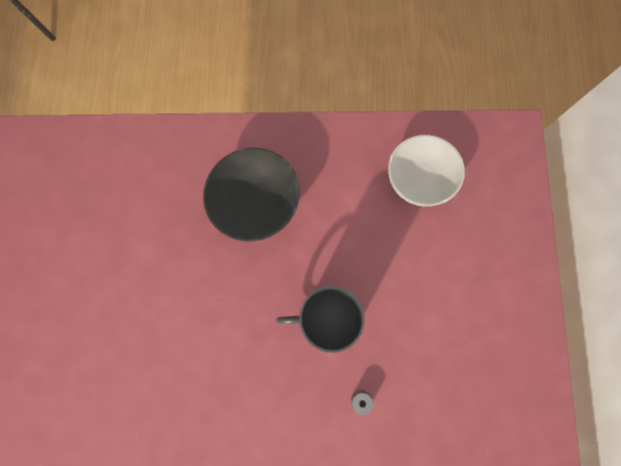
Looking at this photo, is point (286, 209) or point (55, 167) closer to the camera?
point (286, 209)

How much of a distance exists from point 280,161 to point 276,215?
8.7cm

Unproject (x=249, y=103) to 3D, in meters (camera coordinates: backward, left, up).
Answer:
(-1.666, 0.269, 0.572)

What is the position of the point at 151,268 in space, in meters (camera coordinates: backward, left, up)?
(-0.618, 0.262, -0.059)

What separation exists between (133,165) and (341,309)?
0.435 m

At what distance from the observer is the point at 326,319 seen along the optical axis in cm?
58.4

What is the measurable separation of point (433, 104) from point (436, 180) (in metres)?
1.148

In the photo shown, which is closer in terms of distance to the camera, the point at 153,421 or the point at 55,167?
the point at 153,421

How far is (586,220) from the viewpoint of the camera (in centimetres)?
61.1

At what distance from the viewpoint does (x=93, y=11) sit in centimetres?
180.5

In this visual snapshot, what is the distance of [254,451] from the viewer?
0.557 m

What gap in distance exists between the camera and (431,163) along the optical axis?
625mm

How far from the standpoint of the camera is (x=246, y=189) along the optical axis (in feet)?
2.075

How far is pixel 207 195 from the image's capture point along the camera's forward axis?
590mm

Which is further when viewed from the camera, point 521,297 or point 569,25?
point 569,25

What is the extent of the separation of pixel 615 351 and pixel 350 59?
1500 mm

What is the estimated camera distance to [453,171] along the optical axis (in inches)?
23.88
